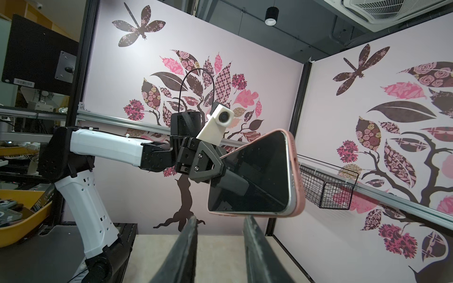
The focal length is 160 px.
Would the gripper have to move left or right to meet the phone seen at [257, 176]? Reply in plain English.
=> Right, judging by the image.
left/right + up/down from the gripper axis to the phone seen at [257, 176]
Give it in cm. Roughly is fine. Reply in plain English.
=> You'd move 4 cm to the right and 2 cm down.
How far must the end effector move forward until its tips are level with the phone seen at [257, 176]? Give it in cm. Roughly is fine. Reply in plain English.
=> 7 cm.
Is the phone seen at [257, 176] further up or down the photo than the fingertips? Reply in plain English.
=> The phone seen at [257, 176] is further up in the photo.
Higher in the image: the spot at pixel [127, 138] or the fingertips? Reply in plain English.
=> In the image, the spot at pixel [127, 138] appears higher than the fingertips.
